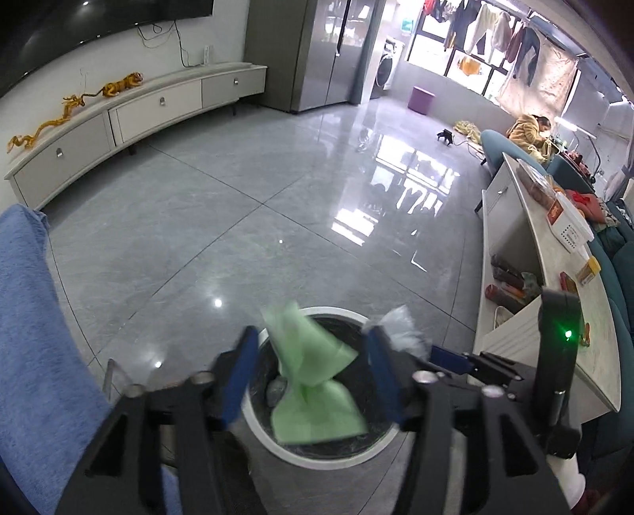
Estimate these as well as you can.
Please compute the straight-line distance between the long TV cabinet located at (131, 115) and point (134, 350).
45.5 inches
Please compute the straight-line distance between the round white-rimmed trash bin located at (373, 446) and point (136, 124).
61.2 inches
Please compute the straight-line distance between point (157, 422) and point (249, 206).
34.6 inches
